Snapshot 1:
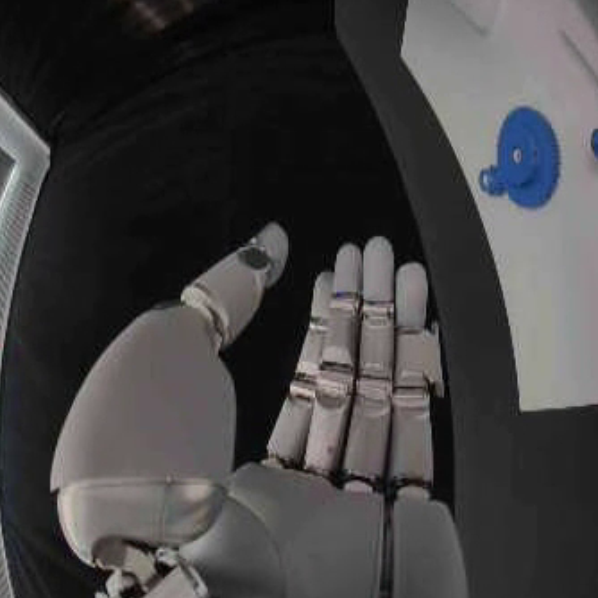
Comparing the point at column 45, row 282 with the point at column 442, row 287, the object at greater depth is the point at column 45, row 282.
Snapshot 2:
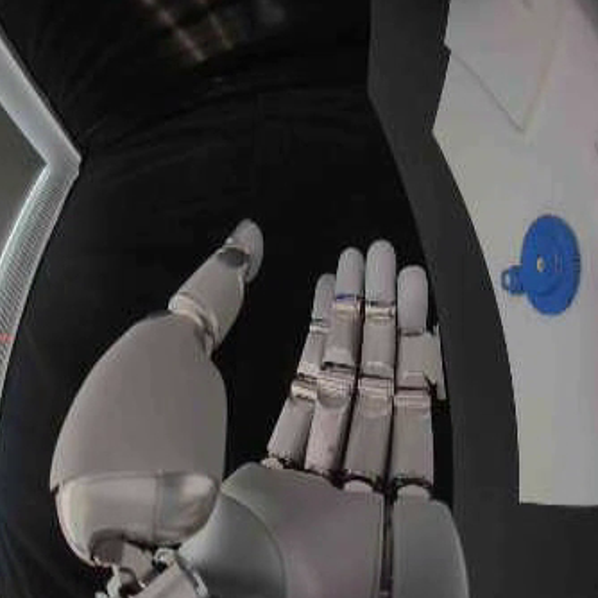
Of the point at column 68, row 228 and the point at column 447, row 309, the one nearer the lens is the point at column 447, row 309.
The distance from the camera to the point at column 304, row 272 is 69.8cm.
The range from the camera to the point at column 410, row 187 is 47.1cm.
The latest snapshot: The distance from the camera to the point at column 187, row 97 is 105.0cm.
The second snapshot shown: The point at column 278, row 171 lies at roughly 84.7cm from the camera.
